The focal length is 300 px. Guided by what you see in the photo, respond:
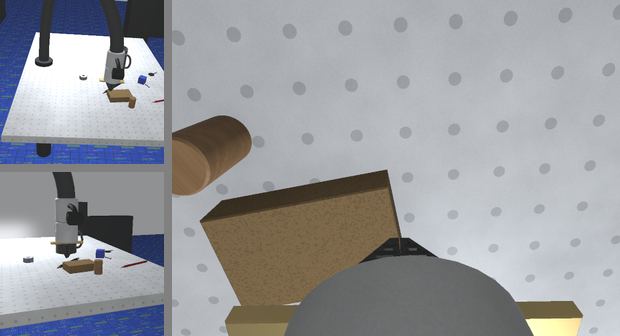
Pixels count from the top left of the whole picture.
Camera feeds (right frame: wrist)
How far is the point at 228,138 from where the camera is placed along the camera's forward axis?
0.138m

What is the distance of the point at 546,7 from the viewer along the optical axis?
141 mm

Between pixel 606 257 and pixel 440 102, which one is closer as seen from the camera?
pixel 440 102

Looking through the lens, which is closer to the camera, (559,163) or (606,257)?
(559,163)

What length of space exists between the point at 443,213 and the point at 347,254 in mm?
61

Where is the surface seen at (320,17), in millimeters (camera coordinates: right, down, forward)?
(-35, -70, 139)

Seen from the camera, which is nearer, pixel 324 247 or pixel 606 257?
pixel 324 247

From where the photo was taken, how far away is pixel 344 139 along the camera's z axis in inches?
6.33

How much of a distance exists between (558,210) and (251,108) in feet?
0.599

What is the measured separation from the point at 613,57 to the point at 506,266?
13.3 centimetres

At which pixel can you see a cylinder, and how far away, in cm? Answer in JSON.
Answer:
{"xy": [207, 153], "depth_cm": 12.1}

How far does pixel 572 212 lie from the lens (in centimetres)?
18.2

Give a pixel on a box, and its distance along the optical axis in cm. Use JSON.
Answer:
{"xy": [300, 235], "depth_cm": 15.4}

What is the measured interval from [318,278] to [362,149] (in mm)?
75

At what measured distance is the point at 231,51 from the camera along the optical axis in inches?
5.64

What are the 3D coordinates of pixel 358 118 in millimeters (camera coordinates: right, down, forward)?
(-20, -26, 157)

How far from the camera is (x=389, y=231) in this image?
0.155 metres

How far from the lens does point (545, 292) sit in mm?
204

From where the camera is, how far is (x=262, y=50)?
0.144m
